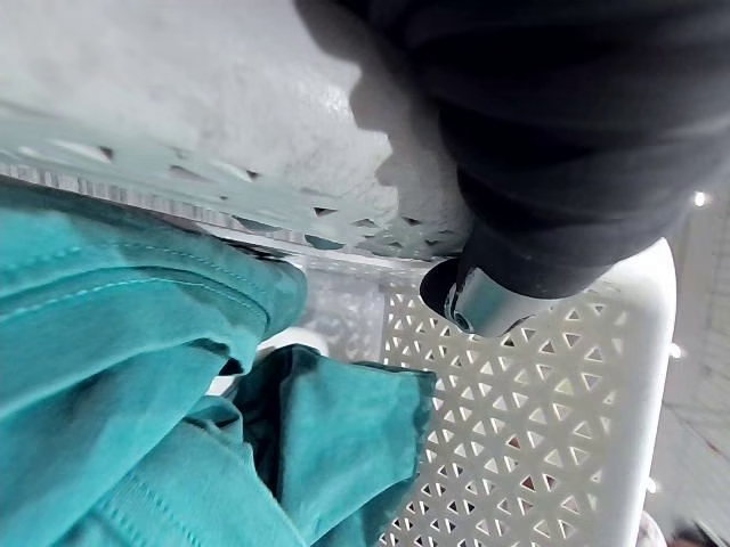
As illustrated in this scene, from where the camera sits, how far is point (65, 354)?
0.06 meters

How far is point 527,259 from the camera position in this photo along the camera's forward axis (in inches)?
2.56

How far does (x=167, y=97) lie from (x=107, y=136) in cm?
1.1

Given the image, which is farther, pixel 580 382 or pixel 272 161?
pixel 580 382

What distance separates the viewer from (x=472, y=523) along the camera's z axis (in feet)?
0.54

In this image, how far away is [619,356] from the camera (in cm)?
12.7

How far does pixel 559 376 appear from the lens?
142 mm

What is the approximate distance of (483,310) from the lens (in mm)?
85

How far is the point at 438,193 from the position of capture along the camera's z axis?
6.7 centimetres

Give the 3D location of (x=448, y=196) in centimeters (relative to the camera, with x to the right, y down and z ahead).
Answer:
(1.5, -1.7, 6.8)

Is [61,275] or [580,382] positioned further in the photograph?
[580,382]

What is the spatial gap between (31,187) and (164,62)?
40 millimetres

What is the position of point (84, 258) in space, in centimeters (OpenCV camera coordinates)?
(-5.5, -0.5, 6.5)

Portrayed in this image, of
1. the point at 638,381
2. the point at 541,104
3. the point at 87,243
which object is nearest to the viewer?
the point at 541,104

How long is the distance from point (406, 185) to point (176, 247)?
0.181 ft

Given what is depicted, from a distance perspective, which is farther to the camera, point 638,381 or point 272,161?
point 638,381

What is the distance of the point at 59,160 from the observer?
5.4 cm

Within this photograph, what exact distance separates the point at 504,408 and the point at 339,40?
160 millimetres

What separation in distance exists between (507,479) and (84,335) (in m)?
0.17

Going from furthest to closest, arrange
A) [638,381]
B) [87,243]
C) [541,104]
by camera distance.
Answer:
[638,381] → [87,243] → [541,104]

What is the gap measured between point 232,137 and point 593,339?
141 millimetres

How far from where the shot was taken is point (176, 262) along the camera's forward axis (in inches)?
3.11

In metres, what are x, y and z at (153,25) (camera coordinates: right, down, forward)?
(-0.025, -0.029, 0.038)
